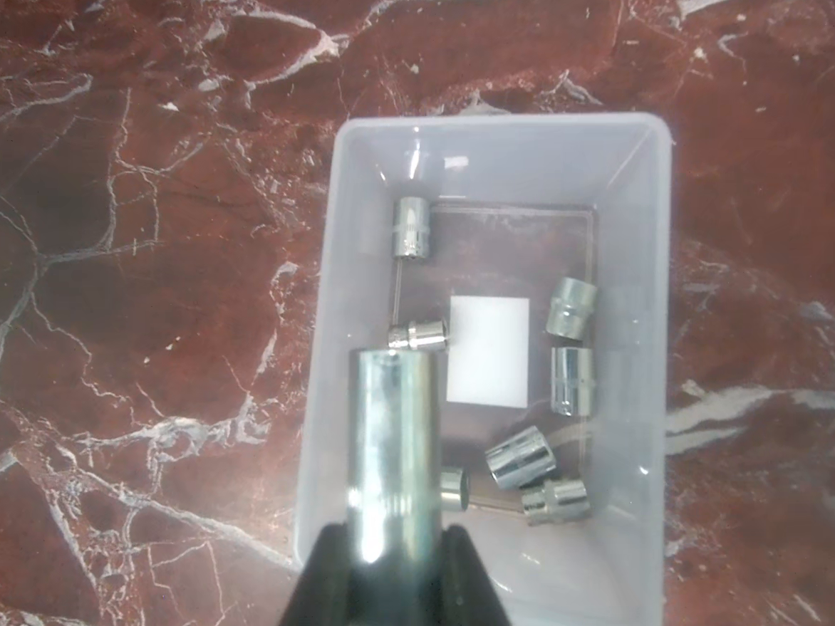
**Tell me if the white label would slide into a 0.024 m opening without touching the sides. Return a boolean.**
False

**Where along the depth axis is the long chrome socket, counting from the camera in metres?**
Around 0.081 m.

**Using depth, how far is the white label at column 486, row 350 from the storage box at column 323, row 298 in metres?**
Around 0.090 m.

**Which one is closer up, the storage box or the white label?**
The storage box.

